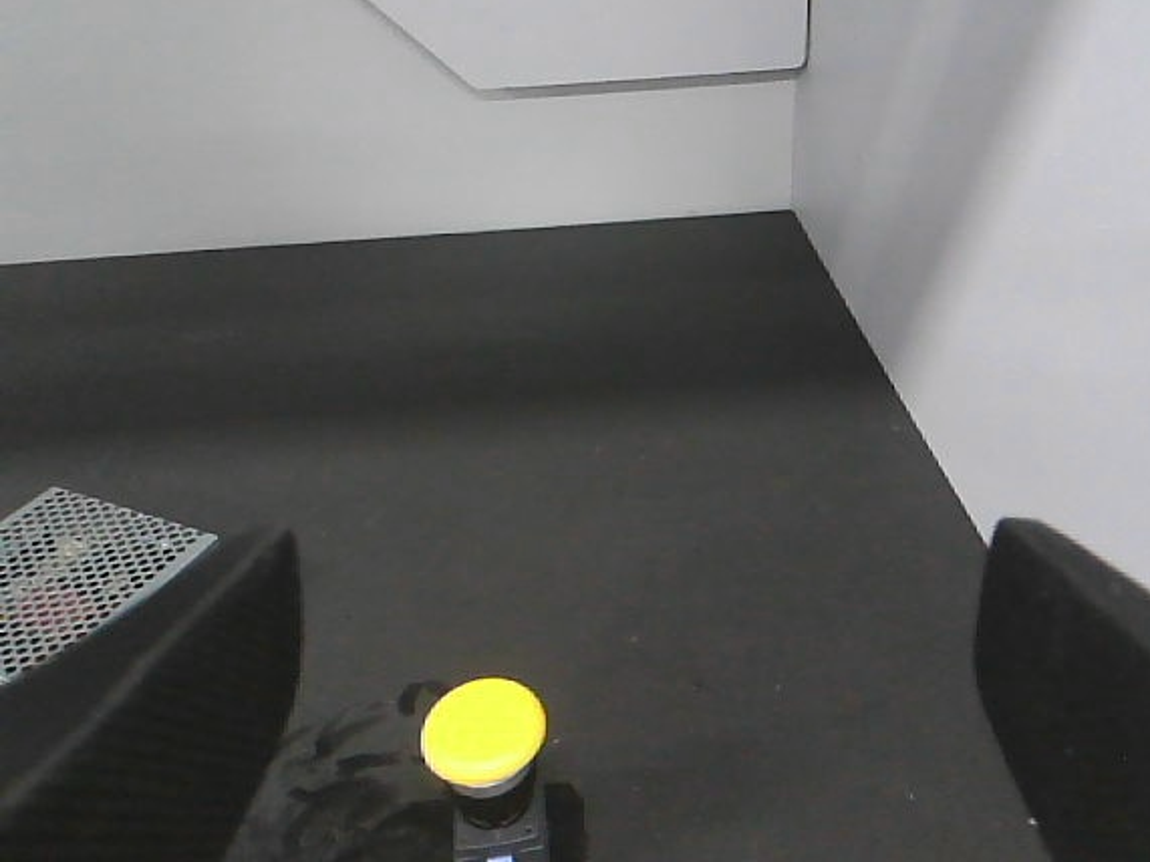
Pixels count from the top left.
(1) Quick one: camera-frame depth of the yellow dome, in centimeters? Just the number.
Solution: 31.2
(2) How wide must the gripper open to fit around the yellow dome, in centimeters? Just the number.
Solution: 3.8
